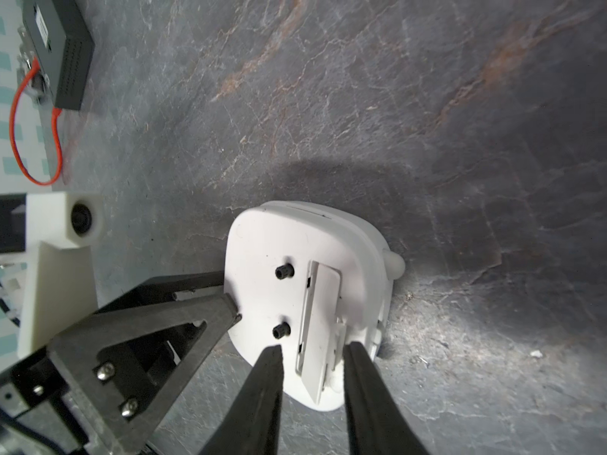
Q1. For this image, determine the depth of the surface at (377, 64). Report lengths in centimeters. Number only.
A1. 12.4

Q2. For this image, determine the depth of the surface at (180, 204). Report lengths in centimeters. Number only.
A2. 24.6

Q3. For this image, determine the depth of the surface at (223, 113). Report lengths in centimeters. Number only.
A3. 19.4

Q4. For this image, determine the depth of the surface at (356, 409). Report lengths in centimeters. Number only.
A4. 7.2

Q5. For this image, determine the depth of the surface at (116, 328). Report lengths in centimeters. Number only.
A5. 13.3

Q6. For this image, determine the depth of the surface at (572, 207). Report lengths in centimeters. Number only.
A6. 9.1

